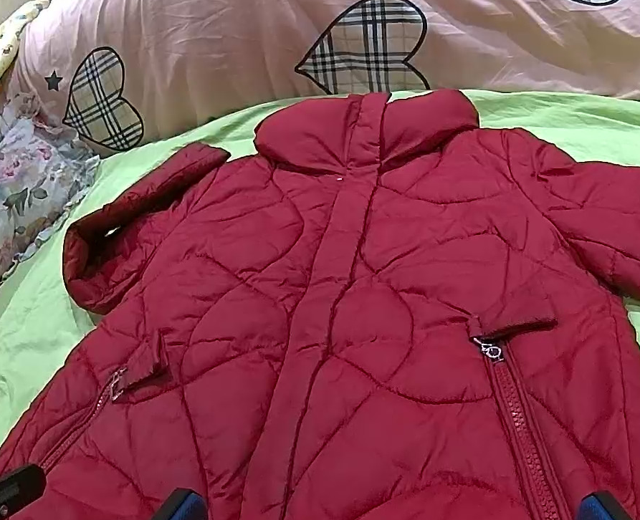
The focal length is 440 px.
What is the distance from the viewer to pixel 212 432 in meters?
0.282

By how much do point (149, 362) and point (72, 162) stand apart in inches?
25.05

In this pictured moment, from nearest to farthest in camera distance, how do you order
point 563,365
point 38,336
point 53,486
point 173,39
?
point 563,365
point 53,486
point 38,336
point 173,39

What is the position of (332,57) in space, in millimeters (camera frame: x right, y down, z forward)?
(8, -301, 603)

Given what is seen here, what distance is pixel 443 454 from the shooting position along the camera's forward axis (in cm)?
20.1

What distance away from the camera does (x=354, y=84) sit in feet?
2.058

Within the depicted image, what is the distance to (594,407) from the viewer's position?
17.8 centimetres

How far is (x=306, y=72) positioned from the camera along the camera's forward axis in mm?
626

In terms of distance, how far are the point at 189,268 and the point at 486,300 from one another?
0.276 meters

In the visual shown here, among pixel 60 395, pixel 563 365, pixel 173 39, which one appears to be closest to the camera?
pixel 563 365

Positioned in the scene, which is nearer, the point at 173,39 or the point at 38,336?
the point at 38,336

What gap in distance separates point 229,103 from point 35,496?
63.1 centimetres

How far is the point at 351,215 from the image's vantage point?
44.2cm

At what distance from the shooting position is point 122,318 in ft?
1.337

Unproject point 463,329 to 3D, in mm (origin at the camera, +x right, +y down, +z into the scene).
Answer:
(94, 44, 278)

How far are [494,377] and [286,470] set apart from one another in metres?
0.135

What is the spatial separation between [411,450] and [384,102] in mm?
437

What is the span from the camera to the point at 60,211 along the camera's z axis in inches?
28.60

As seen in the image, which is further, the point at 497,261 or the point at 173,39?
the point at 173,39

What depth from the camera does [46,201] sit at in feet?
2.327

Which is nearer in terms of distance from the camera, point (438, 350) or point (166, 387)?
point (438, 350)

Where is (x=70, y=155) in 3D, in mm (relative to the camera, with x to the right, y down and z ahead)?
(-498, -234, 764)

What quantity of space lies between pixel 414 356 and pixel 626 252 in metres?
0.184
